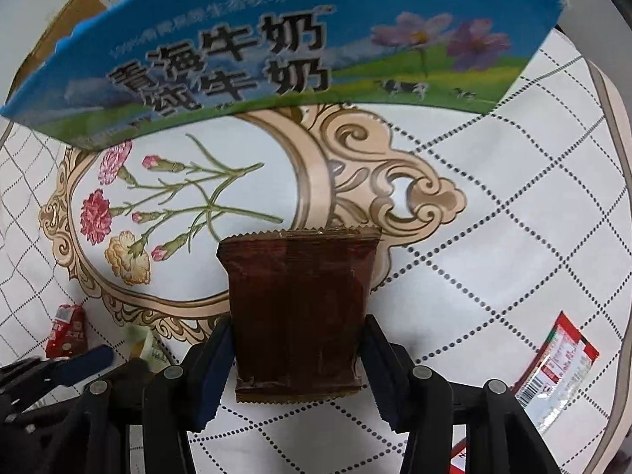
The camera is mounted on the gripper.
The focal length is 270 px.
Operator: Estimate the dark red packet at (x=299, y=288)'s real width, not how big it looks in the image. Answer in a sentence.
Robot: Measured across, the dark red packet at (x=299, y=288) comes to 55 mm.
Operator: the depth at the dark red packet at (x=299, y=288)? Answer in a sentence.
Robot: Measured from the camera, the dark red packet at (x=299, y=288) is 103 mm away.
